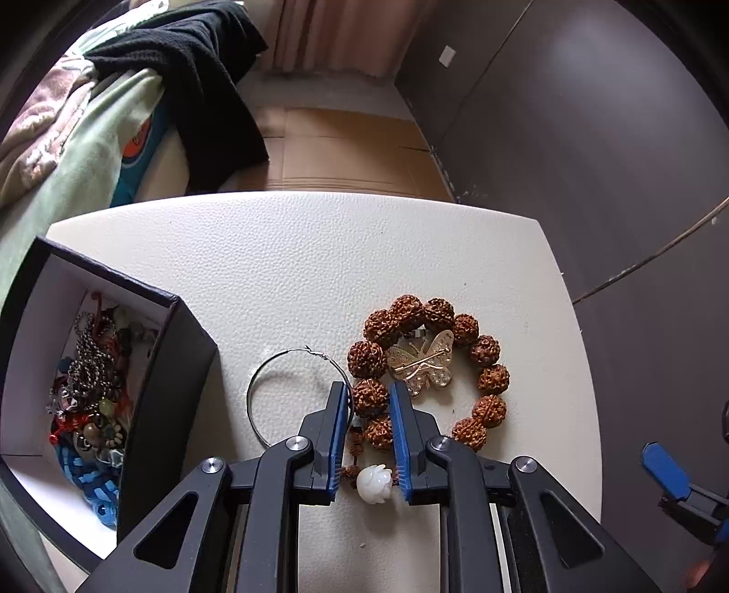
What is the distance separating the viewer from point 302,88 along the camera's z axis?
3.001ft

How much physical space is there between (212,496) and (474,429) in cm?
11.9

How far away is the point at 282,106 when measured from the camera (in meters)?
0.84

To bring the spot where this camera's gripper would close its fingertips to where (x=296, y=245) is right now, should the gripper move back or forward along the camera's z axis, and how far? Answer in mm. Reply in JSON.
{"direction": "forward", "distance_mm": 19}

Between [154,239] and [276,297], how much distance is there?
0.09 metres

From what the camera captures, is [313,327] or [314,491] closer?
[314,491]

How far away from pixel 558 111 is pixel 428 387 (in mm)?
707

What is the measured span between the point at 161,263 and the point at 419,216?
0.542 ft

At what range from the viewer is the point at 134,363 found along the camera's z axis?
0.09 m

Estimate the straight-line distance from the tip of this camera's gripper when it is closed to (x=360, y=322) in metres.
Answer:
0.04

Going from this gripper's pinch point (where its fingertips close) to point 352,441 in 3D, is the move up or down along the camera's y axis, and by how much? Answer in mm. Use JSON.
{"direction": "down", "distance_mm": 22}

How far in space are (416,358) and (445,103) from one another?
42.13 inches

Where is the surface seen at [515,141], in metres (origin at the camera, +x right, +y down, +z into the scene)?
(0.392, -0.462, 0.555)

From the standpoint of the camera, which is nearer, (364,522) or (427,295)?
(364,522)

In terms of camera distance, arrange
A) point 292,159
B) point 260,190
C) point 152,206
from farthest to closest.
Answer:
point 292,159
point 260,190
point 152,206

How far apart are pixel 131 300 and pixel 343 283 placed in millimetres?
106

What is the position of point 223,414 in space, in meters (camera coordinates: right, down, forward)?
(-0.065, 0.045, 0.111)

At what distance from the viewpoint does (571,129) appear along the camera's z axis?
1.270ft

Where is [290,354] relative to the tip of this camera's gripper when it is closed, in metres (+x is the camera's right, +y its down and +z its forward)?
(-0.036, -0.017, -0.001)

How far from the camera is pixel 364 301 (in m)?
0.15

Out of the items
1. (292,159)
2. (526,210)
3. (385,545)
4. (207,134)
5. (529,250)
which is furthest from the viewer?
(292,159)

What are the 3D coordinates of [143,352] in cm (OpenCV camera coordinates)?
(-10.4, 1.7, 10.0)

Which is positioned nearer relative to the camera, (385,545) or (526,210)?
(385,545)

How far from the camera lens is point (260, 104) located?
0.81 meters

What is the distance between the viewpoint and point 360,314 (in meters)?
0.15

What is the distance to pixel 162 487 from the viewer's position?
0.07 m

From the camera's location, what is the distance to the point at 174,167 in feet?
1.32
